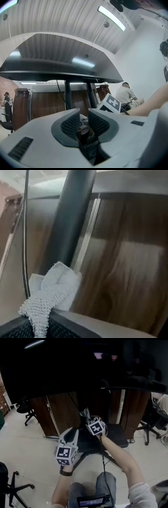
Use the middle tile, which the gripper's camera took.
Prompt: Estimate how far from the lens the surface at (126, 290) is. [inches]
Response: 11.0 inches

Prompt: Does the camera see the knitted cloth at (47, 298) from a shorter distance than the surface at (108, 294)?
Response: yes

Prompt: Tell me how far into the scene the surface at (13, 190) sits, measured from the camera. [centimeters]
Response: 314.1 centimeters

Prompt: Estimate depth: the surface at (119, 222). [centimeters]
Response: 31.0 centimeters

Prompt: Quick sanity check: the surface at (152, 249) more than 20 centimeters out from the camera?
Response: yes

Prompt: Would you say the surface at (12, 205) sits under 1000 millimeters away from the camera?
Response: yes

